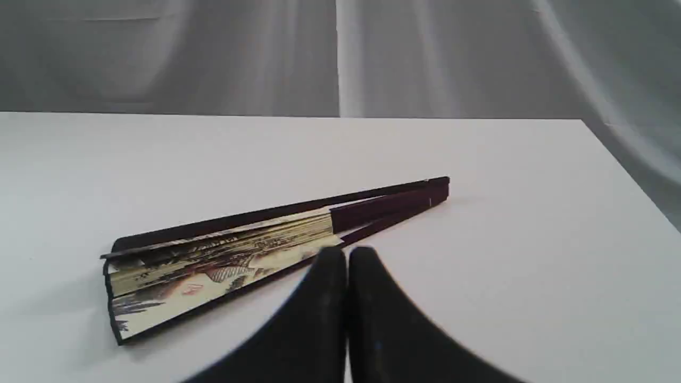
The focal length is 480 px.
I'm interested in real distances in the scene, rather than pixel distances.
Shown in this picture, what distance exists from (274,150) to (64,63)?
1170 mm

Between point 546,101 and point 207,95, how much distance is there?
0.98 m

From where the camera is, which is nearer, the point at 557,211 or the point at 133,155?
the point at 557,211

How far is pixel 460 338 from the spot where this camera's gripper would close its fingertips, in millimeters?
270

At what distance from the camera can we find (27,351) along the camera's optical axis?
0.36 m

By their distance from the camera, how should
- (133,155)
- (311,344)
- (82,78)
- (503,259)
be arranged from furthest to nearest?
1. (82,78)
2. (133,155)
3. (503,259)
4. (311,344)

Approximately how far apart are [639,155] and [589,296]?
1224mm

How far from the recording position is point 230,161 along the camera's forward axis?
24.01 inches

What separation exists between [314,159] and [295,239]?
17.4 centimetres

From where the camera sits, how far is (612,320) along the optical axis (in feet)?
1.21

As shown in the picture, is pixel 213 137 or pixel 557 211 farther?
pixel 213 137

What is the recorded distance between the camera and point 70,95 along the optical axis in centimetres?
152.4

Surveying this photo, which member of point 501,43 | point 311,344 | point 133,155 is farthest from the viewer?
point 501,43

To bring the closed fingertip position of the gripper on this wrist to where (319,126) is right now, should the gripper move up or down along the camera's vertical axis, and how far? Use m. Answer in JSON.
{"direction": "up", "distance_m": 0.084}

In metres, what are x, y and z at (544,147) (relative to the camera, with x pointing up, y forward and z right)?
(0.023, 0.630, 0.256)

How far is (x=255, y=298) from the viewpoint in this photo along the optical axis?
15.67 inches

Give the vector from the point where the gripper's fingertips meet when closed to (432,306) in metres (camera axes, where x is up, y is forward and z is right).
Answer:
(-0.083, 0.266, 0.069)

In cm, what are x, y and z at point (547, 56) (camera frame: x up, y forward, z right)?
(28.8, 130.1, 53.6)

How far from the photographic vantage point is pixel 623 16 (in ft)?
4.08

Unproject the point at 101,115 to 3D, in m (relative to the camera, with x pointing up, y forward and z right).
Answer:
(0.076, 0.756, -0.379)

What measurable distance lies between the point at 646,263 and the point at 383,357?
0.44 meters

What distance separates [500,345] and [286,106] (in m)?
1.15

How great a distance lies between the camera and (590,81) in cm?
132.3

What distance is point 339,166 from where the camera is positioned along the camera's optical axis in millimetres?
594

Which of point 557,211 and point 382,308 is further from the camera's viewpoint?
point 557,211

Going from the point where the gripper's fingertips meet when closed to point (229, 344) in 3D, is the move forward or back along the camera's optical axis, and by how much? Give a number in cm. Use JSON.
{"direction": "forward", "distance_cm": 23.7}

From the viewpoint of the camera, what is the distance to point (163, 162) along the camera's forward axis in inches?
24.02
